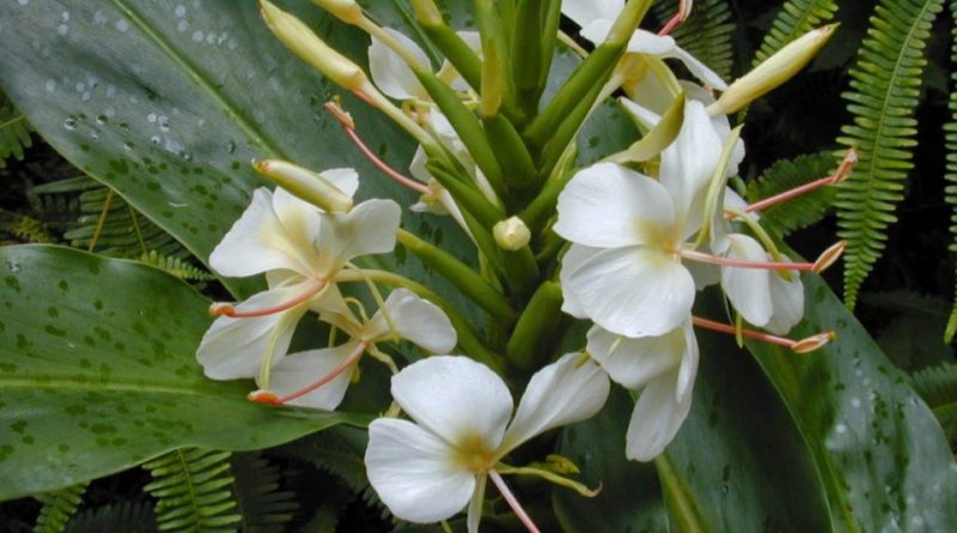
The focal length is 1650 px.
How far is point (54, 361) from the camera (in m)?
0.598
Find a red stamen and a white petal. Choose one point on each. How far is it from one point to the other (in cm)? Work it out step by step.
Red stamen: pixel (768, 337), depth ≈ 56.3 cm
White petal: pixel (633, 291), depth ≈ 52.1 cm
Gap in the image plane ≈ 5.3 cm
Depth gap = 56.3 - 52.1 = 4.2 cm
Distance = sqrt(gap in the image plane^2 + depth gap^2) = sqrt(5.3^2 + 4.2^2) = 6.8 cm
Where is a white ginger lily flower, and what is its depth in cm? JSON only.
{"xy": [638, 234], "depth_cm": 52.9}
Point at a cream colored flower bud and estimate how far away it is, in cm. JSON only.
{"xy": [772, 71], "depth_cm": 57.3}
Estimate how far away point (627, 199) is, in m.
0.531
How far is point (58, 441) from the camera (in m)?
0.570
